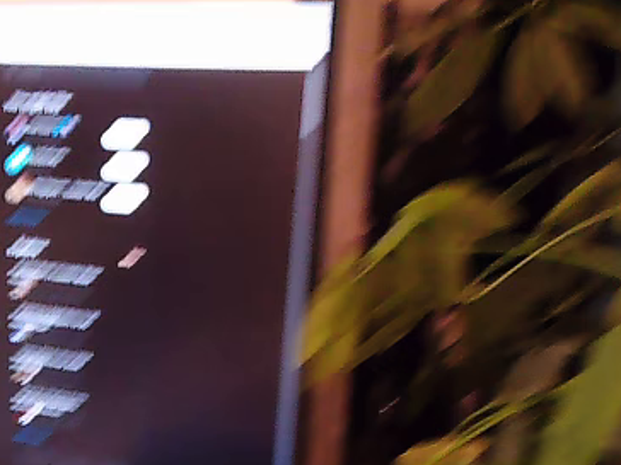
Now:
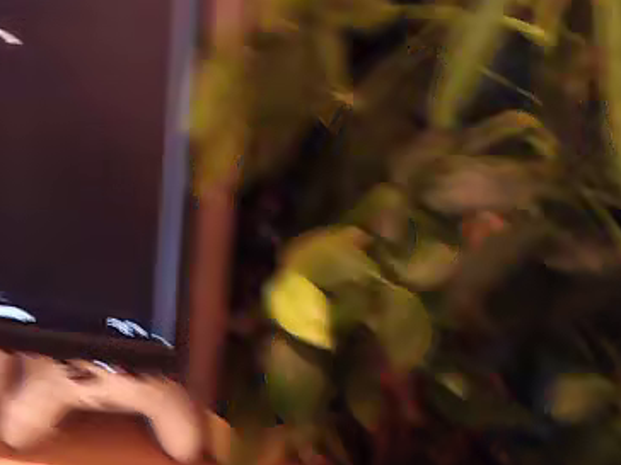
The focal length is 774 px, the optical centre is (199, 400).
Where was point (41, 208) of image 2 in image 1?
[163, 407]
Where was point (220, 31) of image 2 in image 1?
[334, 259]
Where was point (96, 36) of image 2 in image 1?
[215, 261]
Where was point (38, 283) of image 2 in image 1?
out of view
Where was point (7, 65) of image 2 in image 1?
[133, 284]
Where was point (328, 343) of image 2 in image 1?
out of view
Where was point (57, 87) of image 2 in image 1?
[178, 304]
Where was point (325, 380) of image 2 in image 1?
out of view
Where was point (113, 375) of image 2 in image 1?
out of view
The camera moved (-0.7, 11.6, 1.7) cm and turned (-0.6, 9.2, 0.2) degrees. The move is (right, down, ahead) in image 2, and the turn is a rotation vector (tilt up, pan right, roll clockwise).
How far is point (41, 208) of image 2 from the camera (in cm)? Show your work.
Match in image 1: (163, 407)
Lens distortion: small
With the camera's turn undone = (163, 407) rotated by (0.6, -9.2, -0.2) degrees = (36, 399)
Parallax in y = 399 - 208 = 191 px
Pixels from centre = 399 - 400 = -1 px
Depth = (focal length * move down - pixels from centre * move ahead) / parallax = (774 * 11.6 - (-1) * 1.7) / 191 = (8978.4 - (-1.7)) / 191 = 8980.1 / 191 = 47.0 cm
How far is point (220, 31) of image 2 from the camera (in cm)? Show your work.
Match in image 1: (334, 259)
Lens distortion: small
With the camera's turn undone = (334, 259) rotated by (0.6, -9.2, -0.2) degrees = (208, 252)
Parallax in y = 252 - 31 = 221 px
Pixels from centre = 252 - 400 = -148 px
Depth = (focal length * move down - pixels from centre * move ahead) / parallax = (774 * 11.6 - (-148) * 1.7) / 221 = (8978.4 - (-251.6)) / 221 = 9230 / 221 = 41.8 cm
